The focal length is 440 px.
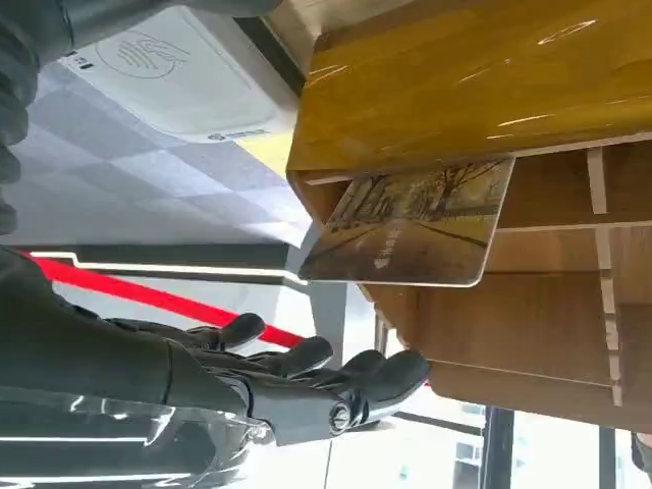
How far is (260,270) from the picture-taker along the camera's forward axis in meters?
3.333

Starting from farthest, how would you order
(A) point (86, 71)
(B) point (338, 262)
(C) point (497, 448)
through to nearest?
(C) point (497, 448), (A) point (86, 71), (B) point (338, 262)

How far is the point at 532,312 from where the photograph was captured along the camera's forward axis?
22.6 cm

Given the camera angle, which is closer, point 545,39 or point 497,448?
point 545,39

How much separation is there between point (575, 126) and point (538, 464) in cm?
352.5

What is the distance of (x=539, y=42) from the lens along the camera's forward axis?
12.8 centimetres

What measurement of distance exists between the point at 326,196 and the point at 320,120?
0.030 m

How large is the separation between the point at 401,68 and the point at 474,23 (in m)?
0.026

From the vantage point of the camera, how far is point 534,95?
0.124 meters

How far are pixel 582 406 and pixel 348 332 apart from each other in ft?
3.543

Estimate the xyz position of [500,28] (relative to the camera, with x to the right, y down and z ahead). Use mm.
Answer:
(54, -67, 137)

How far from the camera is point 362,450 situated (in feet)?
11.405

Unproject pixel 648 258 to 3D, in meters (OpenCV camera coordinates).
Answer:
(0.142, 0.006, 0.196)

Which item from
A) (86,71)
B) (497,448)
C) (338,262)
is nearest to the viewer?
(338,262)

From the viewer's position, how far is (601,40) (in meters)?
0.118

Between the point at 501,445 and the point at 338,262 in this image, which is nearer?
the point at 338,262

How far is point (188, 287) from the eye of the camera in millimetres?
3607

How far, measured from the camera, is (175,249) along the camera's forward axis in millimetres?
3742

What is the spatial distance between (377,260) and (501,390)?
0.163 meters

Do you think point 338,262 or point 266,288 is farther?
point 266,288

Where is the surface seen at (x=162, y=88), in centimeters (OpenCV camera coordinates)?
(-7.1, -6.8, 18.9)

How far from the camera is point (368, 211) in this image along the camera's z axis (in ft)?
0.456

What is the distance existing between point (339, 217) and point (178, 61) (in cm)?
9.4
